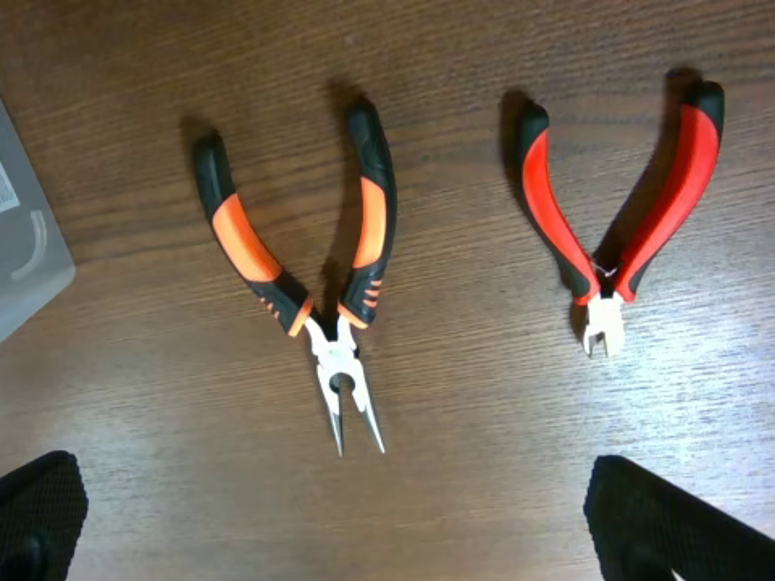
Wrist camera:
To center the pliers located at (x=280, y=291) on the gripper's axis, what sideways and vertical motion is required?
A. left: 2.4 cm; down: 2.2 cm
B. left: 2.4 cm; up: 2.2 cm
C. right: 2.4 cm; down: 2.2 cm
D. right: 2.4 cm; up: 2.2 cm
A. left: 2.4 cm; down: 2.2 cm
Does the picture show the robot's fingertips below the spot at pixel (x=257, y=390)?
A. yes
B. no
A. yes
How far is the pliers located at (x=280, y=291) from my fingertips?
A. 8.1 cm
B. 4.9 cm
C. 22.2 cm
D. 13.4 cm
D. 13.4 cm
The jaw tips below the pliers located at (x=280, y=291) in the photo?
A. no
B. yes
B. yes
